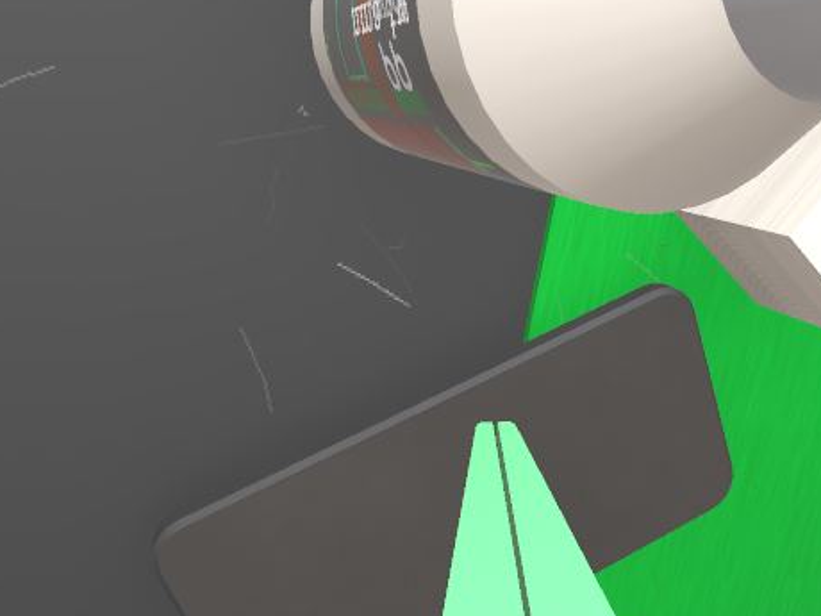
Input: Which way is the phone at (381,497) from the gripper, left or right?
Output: left
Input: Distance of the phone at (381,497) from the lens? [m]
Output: about 0.195 meters
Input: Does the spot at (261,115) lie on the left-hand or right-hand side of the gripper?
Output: left
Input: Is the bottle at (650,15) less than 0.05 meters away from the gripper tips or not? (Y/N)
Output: N
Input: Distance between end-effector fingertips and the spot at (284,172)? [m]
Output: about 0.075 meters
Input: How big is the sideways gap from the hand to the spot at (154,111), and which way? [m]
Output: left: 0.071 meters
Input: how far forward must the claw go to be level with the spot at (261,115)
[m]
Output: about 0.049 meters
